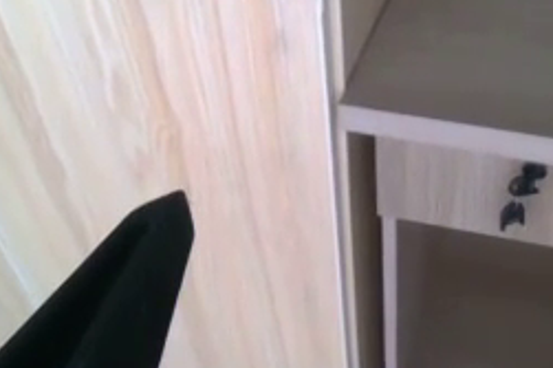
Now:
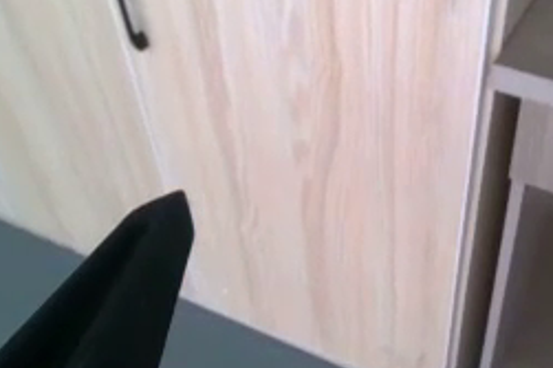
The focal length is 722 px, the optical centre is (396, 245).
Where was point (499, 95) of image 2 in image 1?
[351, 136]
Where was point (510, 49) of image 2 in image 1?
[354, 85]
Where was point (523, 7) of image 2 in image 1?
[363, 37]
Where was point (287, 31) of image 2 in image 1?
[112, 94]
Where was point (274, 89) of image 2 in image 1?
[110, 154]
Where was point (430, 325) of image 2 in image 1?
[327, 367]
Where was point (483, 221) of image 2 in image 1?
[361, 258]
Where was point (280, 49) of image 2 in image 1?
[108, 113]
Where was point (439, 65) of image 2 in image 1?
[282, 111]
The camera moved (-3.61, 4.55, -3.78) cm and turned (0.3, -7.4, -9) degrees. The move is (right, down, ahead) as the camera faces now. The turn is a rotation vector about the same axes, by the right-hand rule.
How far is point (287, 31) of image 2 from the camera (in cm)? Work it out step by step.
Same point in image 1: (112, 94)
Lens distortion: small
With the camera's turn undone = (112, 94) rotated by (-0.3, 7.4, 9) degrees = (240, 70)
Parallax in x = 240 − 287 = -47 px
Pixels from centre = 240 − 396 = -156 px
Depth = (focal length × move right − pixels from centre × move ahead) / parallax = (722 × (-3.61) − (-156) × (-3.78)) / (-47) = (-2606.42 − 589.68) / (-47) = -3196.1 / (-47) = 68.0 cm
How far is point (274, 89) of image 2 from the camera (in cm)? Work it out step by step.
Same point in image 1: (110, 154)
Lens distortion: small
With the camera's turn undone = (110, 154) rotated by (-0.3, 7.4, 9) degrees = (229, 127)
Parallax in x = 229 − 274 = -45 px
Pixels from centre = 229 − 396 = -167 px
Depth = (focal length × move right − pixels from centre × move ahead) / parallax = (722 × (-3.61) − (-167) × (-3.78)) / (-45) = (-2606.42 − 631.26) / (-45) = -3237.68 / (-45) = 71.9 cm
